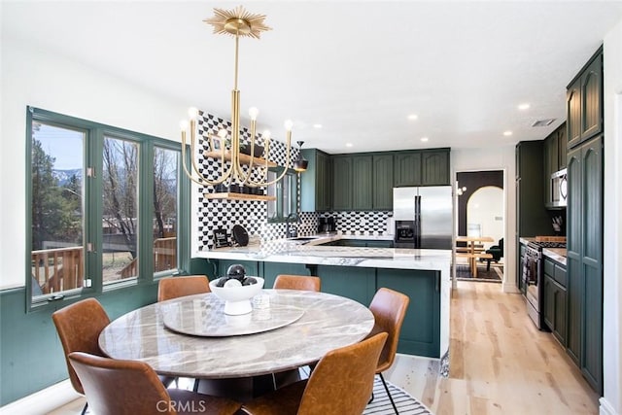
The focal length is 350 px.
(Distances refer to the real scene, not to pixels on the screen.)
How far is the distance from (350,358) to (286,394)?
485 mm

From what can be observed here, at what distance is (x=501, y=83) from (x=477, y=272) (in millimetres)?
5661

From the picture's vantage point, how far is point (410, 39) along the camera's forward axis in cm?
220

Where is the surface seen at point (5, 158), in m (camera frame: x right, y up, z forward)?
(-1.88, 0.30, 2.15)

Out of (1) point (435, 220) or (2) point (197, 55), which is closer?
(2) point (197, 55)

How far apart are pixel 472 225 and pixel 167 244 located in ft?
31.6

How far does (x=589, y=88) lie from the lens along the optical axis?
2.52 meters

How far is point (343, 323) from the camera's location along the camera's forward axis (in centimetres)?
183

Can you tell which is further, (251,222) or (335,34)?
(251,222)

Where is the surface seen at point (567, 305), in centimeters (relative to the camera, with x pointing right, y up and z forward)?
(221, -85, 302)

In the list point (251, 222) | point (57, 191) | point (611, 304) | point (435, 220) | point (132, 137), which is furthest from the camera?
point (435, 220)

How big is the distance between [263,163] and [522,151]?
410cm

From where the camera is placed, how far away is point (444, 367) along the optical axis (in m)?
2.86

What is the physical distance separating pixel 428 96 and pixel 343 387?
9.21 feet

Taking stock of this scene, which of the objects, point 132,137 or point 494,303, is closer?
point 132,137

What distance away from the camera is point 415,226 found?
5773 millimetres

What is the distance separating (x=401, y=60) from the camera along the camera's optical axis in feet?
8.28

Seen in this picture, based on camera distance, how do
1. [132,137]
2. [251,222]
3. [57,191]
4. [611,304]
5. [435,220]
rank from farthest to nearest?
[435,220], [251,222], [132,137], [57,191], [611,304]

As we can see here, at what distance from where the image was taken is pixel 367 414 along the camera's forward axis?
2.32 metres

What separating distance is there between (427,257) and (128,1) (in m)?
2.89

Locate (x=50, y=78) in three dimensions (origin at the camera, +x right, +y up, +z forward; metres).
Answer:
(-1.80, 0.89, 2.41)

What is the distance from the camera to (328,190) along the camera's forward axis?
6500 millimetres

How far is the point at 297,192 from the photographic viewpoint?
584cm
